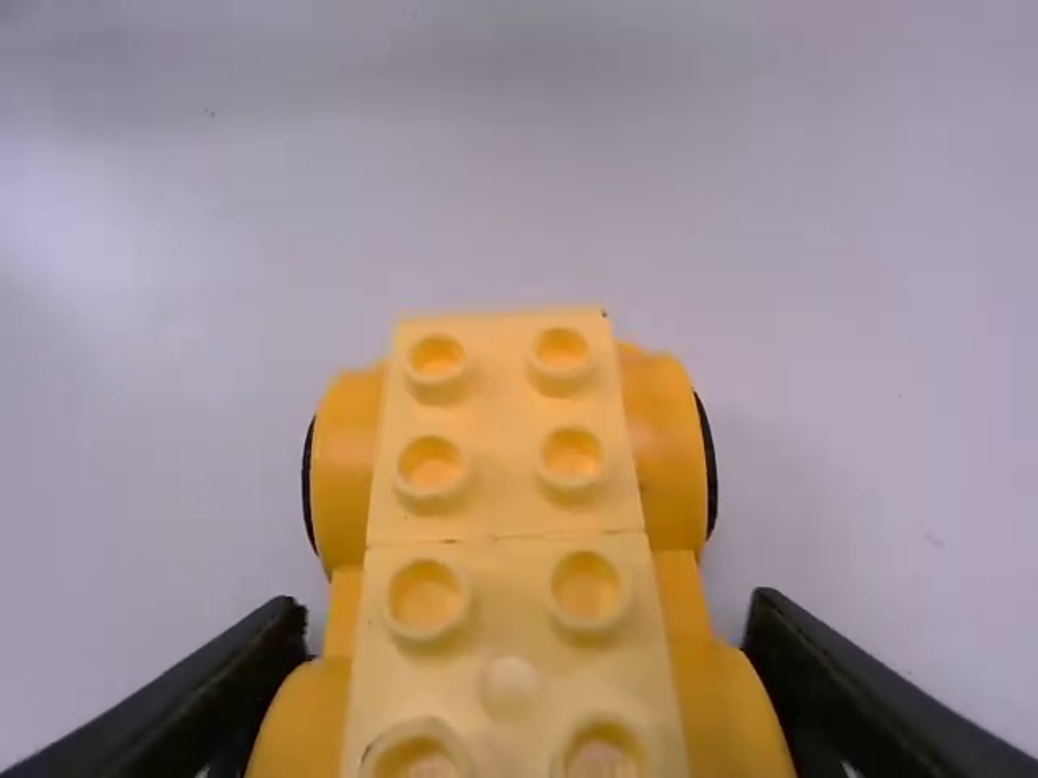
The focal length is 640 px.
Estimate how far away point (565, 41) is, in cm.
23.4
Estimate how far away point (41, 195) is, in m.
0.188
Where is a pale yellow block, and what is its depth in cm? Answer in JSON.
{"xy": [503, 649], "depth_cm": 6.4}
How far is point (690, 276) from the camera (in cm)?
15.2
